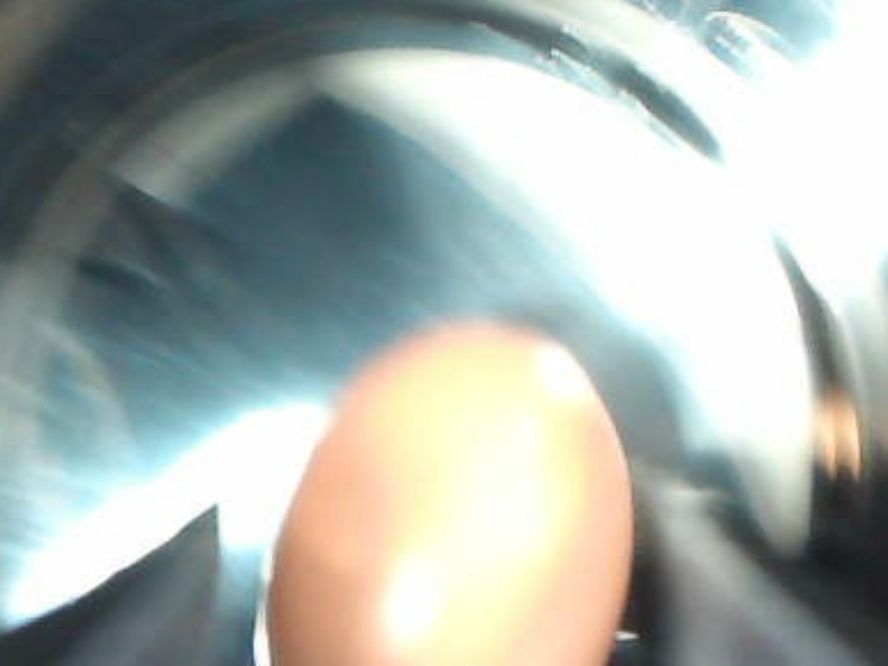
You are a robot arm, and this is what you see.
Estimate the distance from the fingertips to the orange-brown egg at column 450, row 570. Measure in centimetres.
0.9 cm
